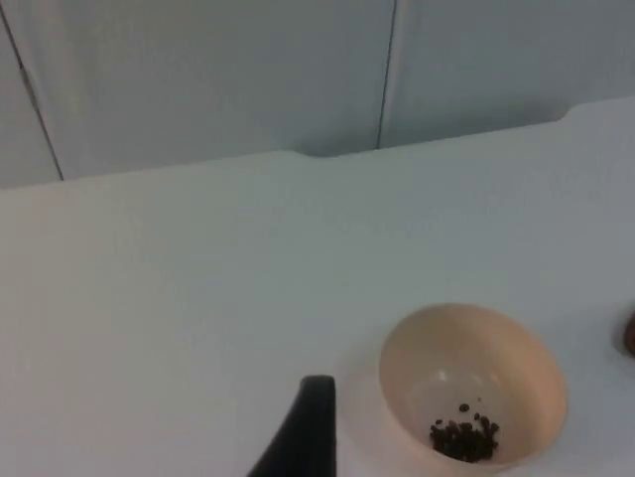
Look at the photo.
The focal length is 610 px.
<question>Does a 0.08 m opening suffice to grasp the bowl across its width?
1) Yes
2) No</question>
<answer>2) No</answer>
